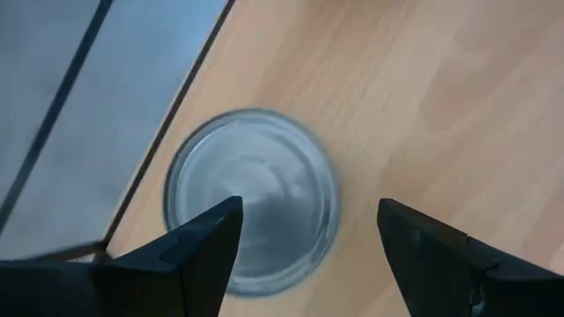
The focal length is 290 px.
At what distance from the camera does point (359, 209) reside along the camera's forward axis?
147 millimetres

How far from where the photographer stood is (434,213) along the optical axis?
0.14 meters

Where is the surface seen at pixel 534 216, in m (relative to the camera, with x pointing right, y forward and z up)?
(0.115, 0.130, -0.025)

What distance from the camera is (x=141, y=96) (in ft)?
3.25

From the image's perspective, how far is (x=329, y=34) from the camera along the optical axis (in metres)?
0.16

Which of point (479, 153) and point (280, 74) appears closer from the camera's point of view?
point (479, 153)

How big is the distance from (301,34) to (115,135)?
1052 mm

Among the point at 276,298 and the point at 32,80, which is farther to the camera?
the point at 32,80

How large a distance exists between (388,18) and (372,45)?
16mm

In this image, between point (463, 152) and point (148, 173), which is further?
point (148, 173)

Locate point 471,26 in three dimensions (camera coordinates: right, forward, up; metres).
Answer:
(0.094, 0.141, 0.067)

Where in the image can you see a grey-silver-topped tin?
(251,198)

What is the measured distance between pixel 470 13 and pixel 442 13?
0.01m

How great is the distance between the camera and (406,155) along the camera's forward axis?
0.14 meters

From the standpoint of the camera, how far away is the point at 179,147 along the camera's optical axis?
0.17 meters

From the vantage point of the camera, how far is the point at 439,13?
145 mm

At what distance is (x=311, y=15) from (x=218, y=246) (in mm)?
139

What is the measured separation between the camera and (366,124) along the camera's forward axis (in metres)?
0.15
